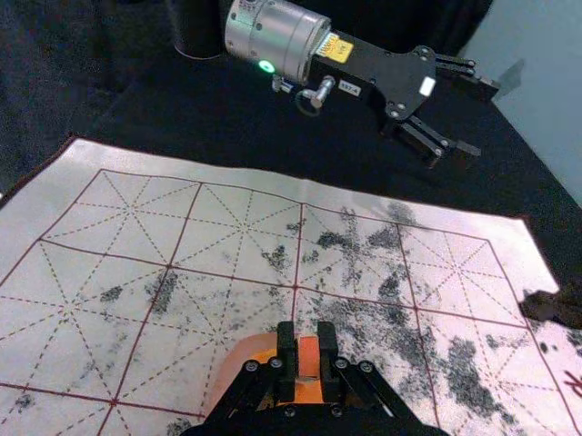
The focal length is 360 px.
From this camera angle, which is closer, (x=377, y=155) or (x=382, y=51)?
(x=382, y=51)

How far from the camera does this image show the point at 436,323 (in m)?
0.280

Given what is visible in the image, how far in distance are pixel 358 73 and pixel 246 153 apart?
16.1 cm

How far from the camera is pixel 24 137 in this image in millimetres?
852

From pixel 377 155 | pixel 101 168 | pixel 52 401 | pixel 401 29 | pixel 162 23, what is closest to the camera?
pixel 52 401

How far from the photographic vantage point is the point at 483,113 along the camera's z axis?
611 mm

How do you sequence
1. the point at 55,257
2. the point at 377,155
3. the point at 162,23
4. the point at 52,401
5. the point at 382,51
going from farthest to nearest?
the point at 162,23 > the point at 377,155 > the point at 382,51 > the point at 55,257 > the point at 52,401

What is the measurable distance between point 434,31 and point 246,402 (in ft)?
2.803

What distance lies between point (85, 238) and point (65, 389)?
0.117 m

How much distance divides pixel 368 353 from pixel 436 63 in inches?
9.33

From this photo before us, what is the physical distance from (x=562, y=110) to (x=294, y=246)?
464 mm

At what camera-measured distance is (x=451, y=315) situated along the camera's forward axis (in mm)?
288

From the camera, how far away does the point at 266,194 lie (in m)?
0.354

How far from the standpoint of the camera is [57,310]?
23.4 centimetres

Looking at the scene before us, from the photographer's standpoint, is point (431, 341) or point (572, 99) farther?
point (572, 99)

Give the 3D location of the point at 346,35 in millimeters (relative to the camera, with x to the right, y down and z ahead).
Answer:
(47, -151, 295)

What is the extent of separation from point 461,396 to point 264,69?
0.296 m

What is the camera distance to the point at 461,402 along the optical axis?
237 millimetres

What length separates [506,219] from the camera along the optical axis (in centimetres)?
39.6

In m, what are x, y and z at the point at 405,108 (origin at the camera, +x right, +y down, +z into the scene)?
(0.087, -0.082, 0.267)

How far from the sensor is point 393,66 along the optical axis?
0.926 ft

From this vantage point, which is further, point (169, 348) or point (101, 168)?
point (101, 168)

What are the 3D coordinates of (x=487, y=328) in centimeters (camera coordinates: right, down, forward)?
(16.0, 8.9, 28.5)
